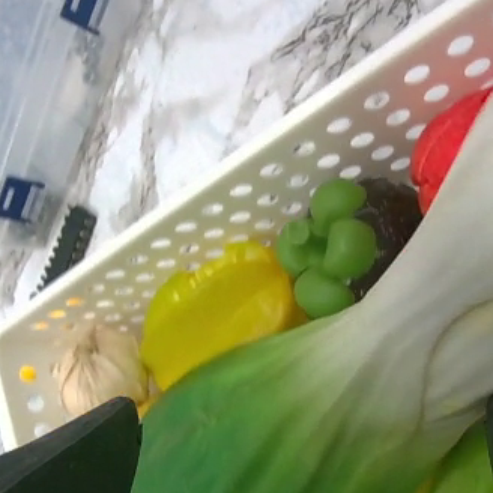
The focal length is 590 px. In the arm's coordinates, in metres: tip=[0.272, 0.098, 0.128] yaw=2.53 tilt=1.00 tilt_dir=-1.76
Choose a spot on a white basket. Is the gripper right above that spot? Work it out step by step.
White basket: at (358, 127)
Going straight down, the gripper lands at: (339, 406)
Gap right in the picture ≈ -0.012 m, ignoring height (the point only appears right of the landing spot because of the viewpoint)
Gap up in the picture ≈ 0.089 m
Picture right, in the arm's axes = (cos(yaw), sin(yaw)) = (cos(2.53), sin(2.53)) = (-0.819, 0.574)
Picture up, in the arm's axes = (-sin(yaw), cos(yaw)) = (-0.574, -0.819)
Move = gap right * picture right + gap up * picture up = -0.012 * (-0.819, 0.574) + 0.089 * (-0.574, -0.819) = (-0.041, -0.080) m
Goal = tip + move = (0.272, 0.098) + (-0.041, -0.080) = (0.231, 0.018) m
Length of the move = sqrt((-0.041)^2 + (-0.080)^2) = 0.090 m
Lined up (within 0.02 m)? 0.090 >= 0.02, so no
